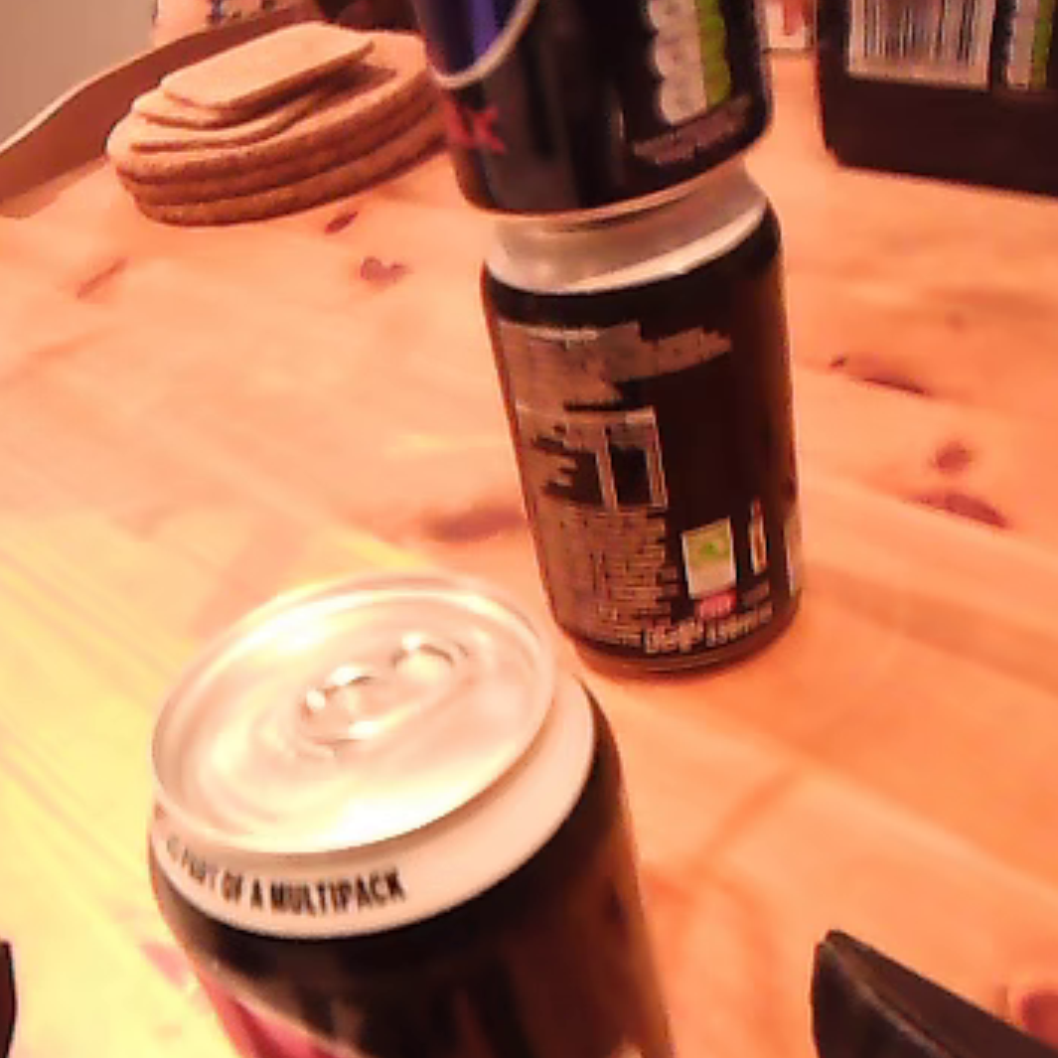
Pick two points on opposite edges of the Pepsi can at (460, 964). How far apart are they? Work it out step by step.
Actual span ≈ 5.7 cm
Endpoints: (216, 1010), (644, 931)
Span in pixels = √((644 - 216)² + (1010 - 931)²) = 435 px
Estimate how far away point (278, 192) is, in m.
0.677
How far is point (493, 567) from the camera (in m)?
0.394
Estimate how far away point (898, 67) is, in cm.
50.5
